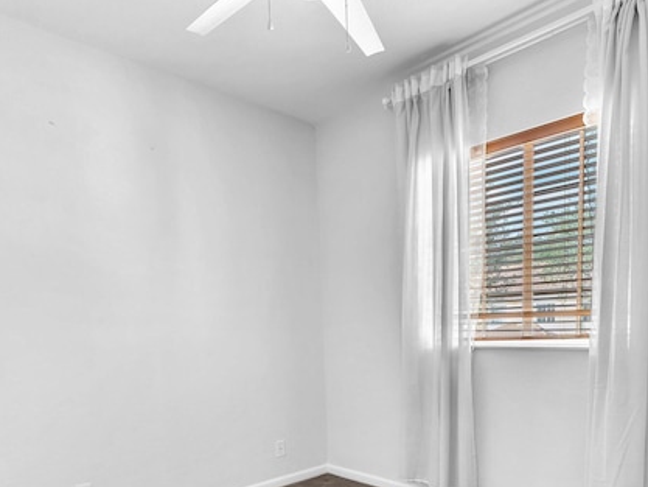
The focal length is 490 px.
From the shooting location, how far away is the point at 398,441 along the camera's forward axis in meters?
3.08

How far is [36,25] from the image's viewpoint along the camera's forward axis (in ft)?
8.97

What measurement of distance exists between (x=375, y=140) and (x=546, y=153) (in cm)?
125

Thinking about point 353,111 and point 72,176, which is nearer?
point 72,176

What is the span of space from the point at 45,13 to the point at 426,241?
225 cm

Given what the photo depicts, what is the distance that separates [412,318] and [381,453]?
3.43 ft

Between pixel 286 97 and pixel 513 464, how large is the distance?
2.70 metres

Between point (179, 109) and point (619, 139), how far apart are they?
97.5 inches

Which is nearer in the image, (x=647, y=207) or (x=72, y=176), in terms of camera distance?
(x=647, y=207)

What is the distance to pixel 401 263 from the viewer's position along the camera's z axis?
121 inches

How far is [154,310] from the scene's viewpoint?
2.95 m

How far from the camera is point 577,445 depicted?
7.13ft

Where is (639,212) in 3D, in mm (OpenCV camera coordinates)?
(1336, -131, 1957)

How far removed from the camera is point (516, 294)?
2503 millimetres

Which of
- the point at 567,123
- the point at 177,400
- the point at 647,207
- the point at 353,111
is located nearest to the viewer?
the point at 647,207

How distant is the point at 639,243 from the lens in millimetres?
1944

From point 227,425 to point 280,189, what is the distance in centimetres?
168

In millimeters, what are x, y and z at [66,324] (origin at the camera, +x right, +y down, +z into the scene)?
(-1323, 431, 2631)

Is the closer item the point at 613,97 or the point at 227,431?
the point at 613,97

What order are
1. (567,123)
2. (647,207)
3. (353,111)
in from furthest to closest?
(353,111) → (567,123) → (647,207)

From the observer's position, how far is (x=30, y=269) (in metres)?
2.57

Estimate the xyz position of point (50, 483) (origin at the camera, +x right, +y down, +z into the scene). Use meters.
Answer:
(-1.36, 1.21, 2.47)

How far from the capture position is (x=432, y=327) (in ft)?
9.16
